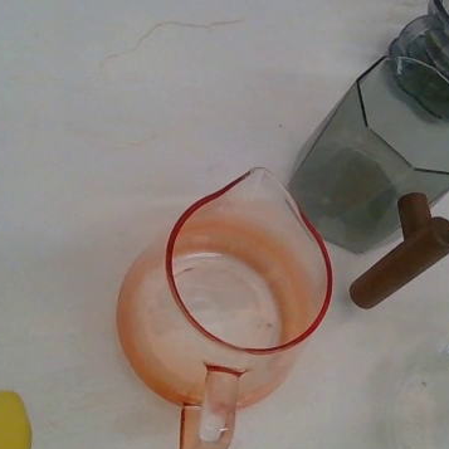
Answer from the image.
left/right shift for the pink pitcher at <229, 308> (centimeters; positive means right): -2.4
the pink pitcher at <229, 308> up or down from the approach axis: down
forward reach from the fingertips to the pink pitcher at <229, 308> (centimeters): 17.3
